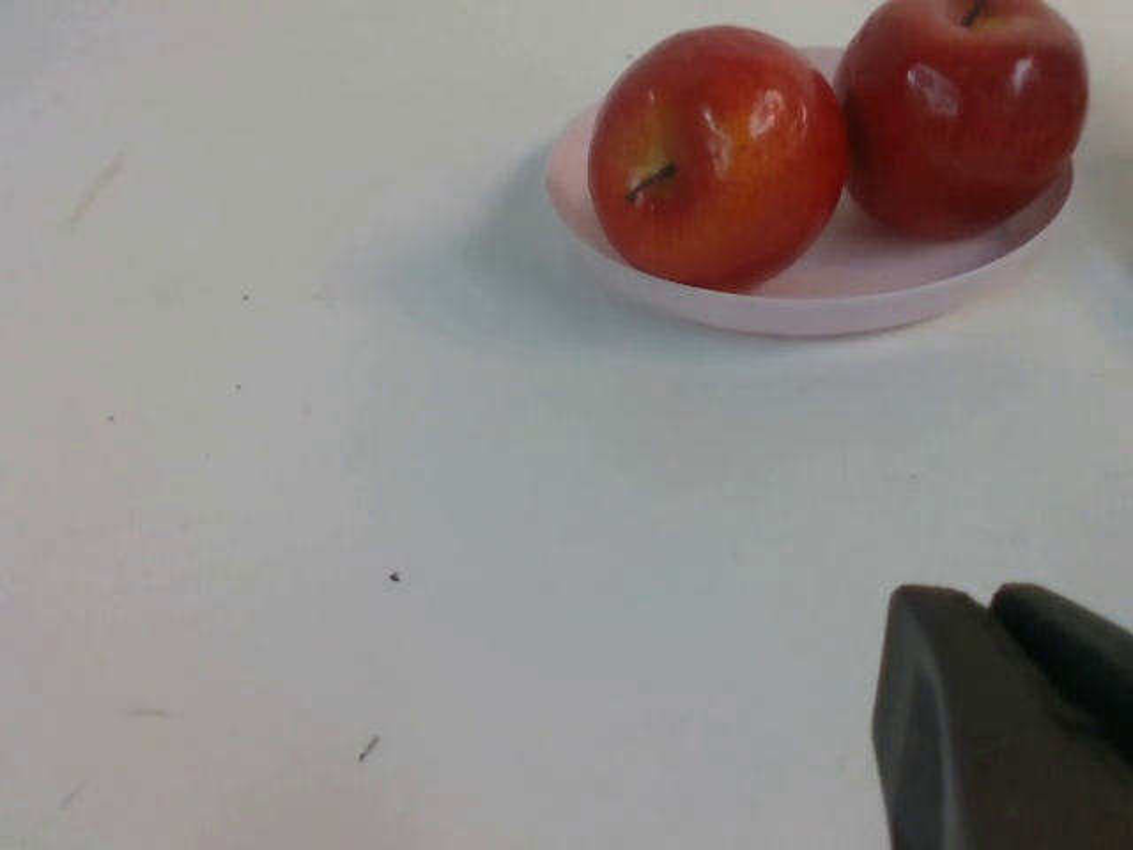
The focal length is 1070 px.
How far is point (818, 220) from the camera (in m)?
0.33
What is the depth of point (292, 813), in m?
0.24
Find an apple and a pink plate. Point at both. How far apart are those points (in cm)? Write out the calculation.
Apple: pixel (717, 146), depth ≈ 30.5 cm
Pink plate: pixel (863, 278), depth ≈ 35.8 cm
Difference in the image plane ≈ 6.4 cm
Depth difference = 35.8 - 30.5 = 5.3 cm
Total distance = √(difference in the image plane² + depth difference²) = √(6.4² + 5.3²) = 8.3 cm
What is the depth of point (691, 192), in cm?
31.0
